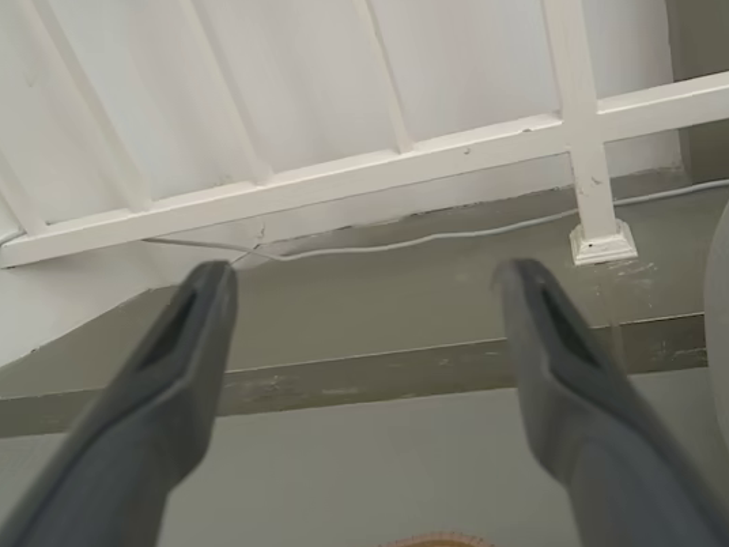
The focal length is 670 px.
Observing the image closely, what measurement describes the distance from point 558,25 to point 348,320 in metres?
0.43

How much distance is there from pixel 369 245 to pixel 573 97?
40.6 centimetres

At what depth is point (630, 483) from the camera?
2.85 inches

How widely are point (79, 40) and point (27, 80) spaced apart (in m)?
0.10

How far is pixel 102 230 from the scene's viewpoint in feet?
3.05

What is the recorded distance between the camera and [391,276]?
930mm

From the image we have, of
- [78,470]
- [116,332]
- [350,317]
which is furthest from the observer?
[116,332]

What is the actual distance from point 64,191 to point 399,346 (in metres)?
0.59

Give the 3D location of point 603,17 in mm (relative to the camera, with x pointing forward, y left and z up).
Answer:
(895, -327, 350)

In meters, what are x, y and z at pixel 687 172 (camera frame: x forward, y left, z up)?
(0.923, -0.446, 0.140)

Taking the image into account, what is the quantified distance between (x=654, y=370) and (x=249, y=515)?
465mm

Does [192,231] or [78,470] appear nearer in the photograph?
[78,470]

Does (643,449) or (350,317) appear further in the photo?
(350,317)

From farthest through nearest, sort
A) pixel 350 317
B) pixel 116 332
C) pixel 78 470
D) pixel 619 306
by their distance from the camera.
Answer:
1. pixel 116 332
2. pixel 350 317
3. pixel 619 306
4. pixel 78 470

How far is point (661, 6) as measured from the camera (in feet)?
2.88

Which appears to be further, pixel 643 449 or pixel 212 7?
pixel 212 7

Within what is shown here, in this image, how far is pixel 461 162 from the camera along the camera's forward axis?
2.533 feet

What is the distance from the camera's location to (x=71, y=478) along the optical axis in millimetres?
70

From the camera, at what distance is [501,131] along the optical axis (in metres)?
0.76

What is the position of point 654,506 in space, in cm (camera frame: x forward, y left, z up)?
(7.0, -2.9, -2.3)

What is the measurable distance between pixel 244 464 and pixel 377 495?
0.19m

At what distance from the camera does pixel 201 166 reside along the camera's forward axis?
1.13 meters

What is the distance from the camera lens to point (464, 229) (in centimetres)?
96.7
